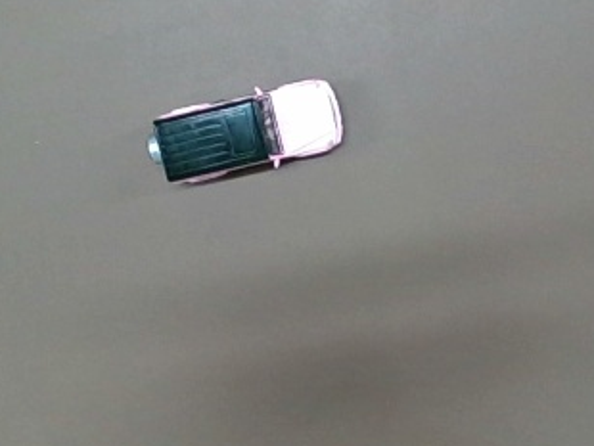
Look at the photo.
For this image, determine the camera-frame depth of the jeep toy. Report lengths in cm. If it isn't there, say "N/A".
52
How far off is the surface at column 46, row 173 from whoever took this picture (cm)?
56
